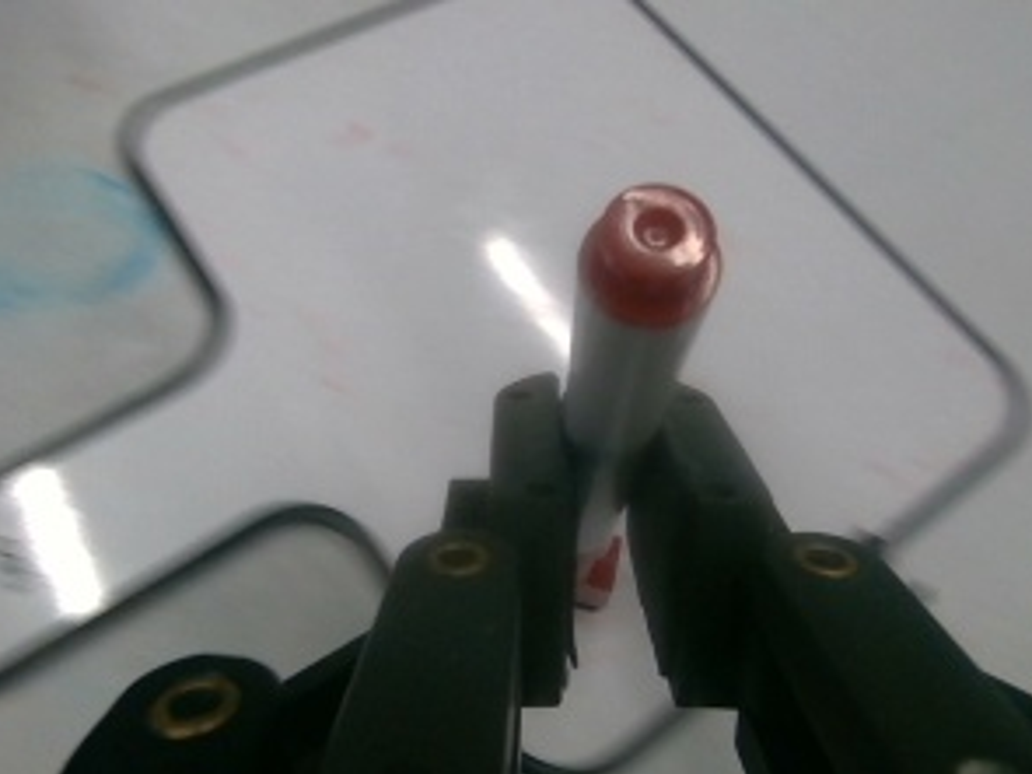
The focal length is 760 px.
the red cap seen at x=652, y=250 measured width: 0.5in
